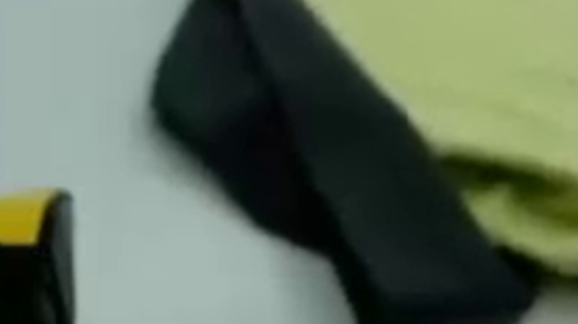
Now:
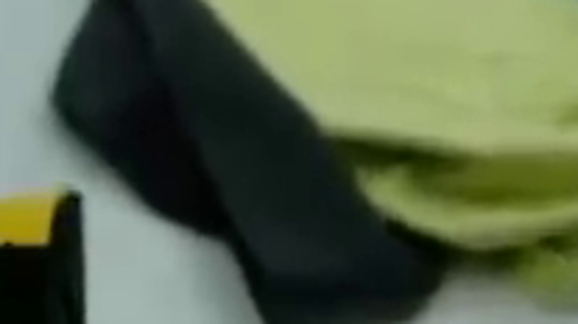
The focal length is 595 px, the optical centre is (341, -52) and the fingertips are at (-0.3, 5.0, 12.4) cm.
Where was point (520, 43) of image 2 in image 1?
out of view
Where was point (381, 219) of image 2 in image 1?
[490, 241]
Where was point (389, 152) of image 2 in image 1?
[487, 170]
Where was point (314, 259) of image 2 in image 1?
[431, 280]
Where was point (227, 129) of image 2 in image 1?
[336, 143]
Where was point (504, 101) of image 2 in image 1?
out of view
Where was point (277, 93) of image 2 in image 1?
[386, 107]
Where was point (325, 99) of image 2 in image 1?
[429, 115]
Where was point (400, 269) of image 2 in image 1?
[504, 290]
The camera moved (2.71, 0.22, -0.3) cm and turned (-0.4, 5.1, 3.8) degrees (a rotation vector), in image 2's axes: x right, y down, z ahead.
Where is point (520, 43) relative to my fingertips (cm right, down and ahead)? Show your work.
Match in image 1: out of view, so can't triangulate
Estimated depth ≈ 35.6 cm
Right of the camera ≈ 11.2 cm
Down from the camera ≈ 5.9 cm
From the fingertips = (right, down, depth) − fingertips = (11.2, 5.9, 35.6) − (-0.3, 5.0, 12.4) = (11.5, 0.9, 23.2) cm
If I closed now, would that point be between the fingertips? no
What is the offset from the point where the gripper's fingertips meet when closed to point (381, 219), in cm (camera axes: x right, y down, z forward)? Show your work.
Match in image 1: (490, 241)
Lens distortion: too large to triangulate
Estimated depth ≈ 19.7 cm
Right of the camera ≈ 1.4 cm
Down from the camera ≈ 9.7 cm
From the fingertips = (right, down, depth) − fingertips = (1.4, 9.7, 19.7) − (-0.3, 5.0, 12.4) = (1.7, 4.7, 7.3) cm
If I closed now, would that point be between the fingertips? no
